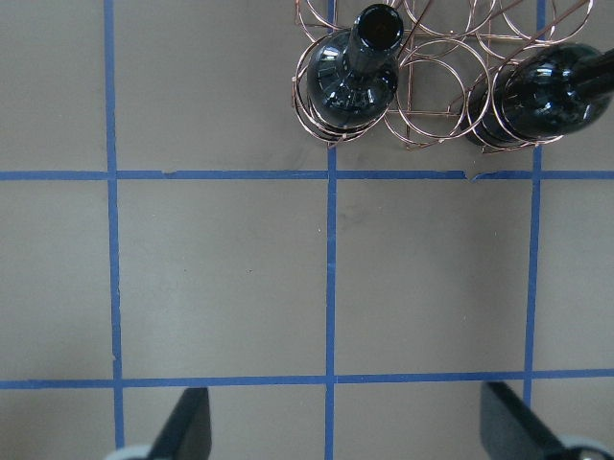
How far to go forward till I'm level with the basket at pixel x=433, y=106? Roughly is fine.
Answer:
approximately 36cm
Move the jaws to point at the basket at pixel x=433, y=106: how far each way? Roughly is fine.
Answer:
13cm right / 16cm up
